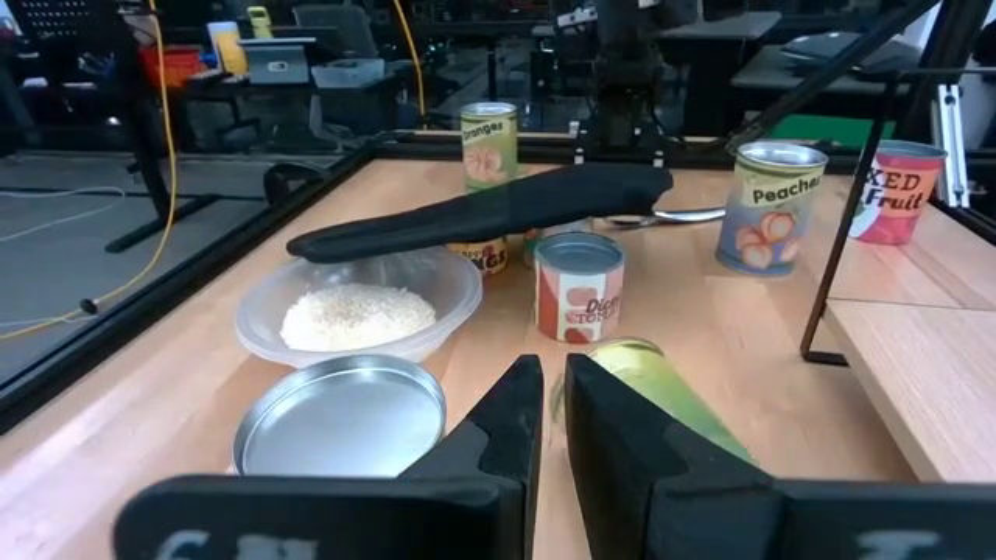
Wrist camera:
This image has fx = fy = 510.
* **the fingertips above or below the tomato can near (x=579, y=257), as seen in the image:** below
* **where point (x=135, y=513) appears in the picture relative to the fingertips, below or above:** below
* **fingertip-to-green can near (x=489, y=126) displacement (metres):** left: 0.024, up: 0.033 and forward: 0.420
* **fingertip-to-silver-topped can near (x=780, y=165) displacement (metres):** right: 0.204, up: 0.011 and forward: 0.301
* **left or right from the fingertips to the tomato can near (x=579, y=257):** right
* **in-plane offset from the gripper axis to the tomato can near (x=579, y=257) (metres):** right: 0.042 and down: 0.044
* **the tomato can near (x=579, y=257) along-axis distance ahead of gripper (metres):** 0.235
